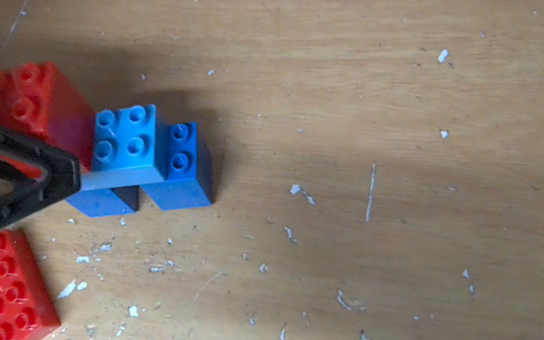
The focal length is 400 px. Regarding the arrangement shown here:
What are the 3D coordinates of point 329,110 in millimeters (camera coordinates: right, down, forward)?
(31, -31, 249)

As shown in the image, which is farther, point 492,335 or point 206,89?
point 206,89

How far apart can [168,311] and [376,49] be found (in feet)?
0.619

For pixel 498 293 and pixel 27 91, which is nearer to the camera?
pixel 27 91

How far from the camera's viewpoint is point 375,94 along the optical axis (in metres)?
0.251

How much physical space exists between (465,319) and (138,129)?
0.183 m

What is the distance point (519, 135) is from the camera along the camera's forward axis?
238mm

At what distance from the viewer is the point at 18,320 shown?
0.656 ft

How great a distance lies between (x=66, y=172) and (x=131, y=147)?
0.034 meters

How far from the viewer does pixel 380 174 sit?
0.236 meters

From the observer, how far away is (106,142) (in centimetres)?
18.3

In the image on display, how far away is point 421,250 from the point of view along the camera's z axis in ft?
0.729

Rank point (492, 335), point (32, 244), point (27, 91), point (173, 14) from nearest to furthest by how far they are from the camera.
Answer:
point (27, 91) < point (492, 335) < point (32, 244) < point (173, 14)

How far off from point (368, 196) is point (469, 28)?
10.9 centimetres

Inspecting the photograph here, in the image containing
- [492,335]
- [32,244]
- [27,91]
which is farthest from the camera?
[32,244]

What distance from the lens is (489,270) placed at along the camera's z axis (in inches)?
8.56

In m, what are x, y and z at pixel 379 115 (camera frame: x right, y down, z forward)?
(0.059, -0.027, 0.247)

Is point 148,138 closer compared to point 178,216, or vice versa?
point 148,138

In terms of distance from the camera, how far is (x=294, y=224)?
0.229 m

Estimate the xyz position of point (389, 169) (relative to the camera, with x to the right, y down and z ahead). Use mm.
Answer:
(63, 1, 236)

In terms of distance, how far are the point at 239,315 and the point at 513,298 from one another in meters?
0.136

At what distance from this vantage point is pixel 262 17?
272 millimetres

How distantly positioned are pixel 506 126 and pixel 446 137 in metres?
0.030
